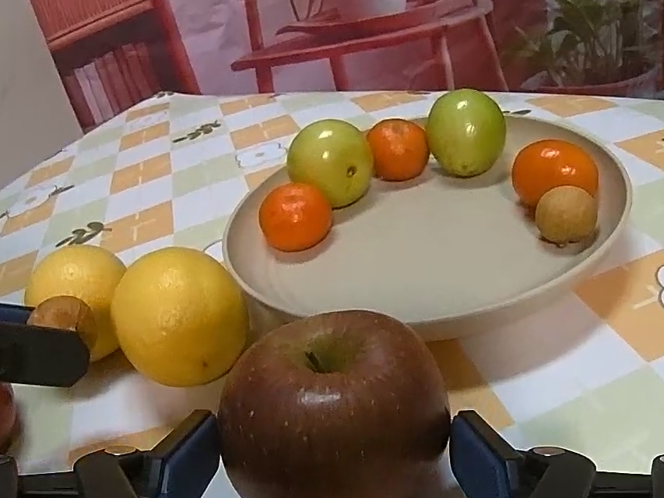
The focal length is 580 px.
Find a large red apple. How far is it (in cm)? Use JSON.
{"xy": [333, 412], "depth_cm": 12.2}
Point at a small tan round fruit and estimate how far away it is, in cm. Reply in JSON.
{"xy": [567, 212], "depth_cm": 23.9}
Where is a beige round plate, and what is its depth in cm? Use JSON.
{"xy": [446, 254], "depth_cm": 26.7}
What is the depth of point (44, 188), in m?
0.509
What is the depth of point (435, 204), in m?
0.306
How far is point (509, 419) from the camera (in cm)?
18.8
